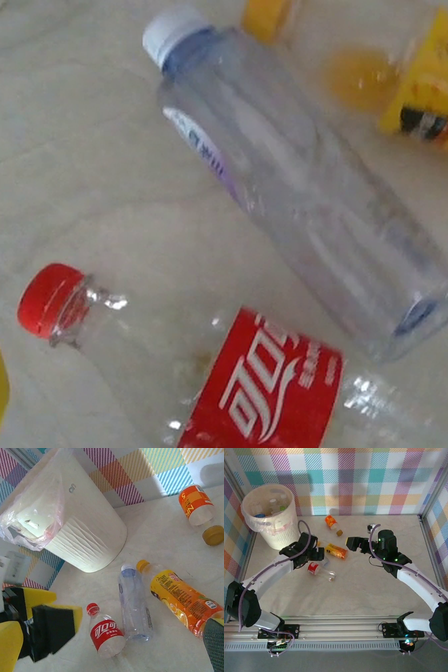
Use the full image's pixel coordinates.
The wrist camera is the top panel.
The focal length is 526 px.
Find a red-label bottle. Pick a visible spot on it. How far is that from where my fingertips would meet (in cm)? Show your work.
Where the fingertips would meet: at (267, 368), depth ~ 9.3 cm
Red-label bottle: at (251, 401), depth ~ 18.3 cm
Ahead = object depth - fingertip depth = 18.3 - 9.3 = 9.0 cm
Right of the fingertips ~ -0.5 cm
Down from the fingertips ~ 4.6 cm
Distance = sqrt(ahead**2 + right**2 + down**2) = sqrt(9.0**2 + (-0.5)**2 + 4.6**2) = 10.1 cm
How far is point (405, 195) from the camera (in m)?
0.266
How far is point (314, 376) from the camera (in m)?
0.192
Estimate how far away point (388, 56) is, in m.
0.232
